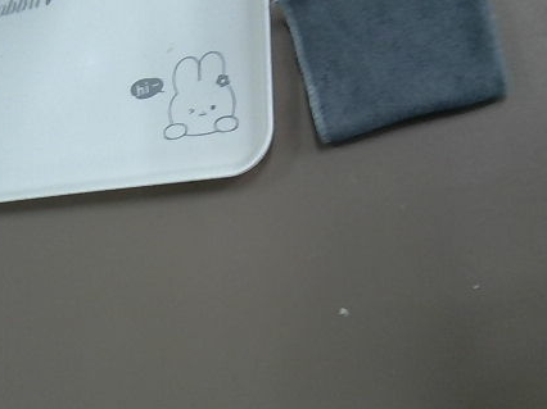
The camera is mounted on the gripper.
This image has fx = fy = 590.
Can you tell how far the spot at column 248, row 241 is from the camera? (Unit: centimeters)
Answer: Roughly 42 cm
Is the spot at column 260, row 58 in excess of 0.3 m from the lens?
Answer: Yes
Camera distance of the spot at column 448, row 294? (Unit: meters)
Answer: Roughly 0.37 m
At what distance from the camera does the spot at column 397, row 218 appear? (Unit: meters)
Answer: Roughly 0.39 m
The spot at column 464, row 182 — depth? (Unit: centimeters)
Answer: Roughly 38 cm
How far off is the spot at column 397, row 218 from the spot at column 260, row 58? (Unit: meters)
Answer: Roughly 0.15 m
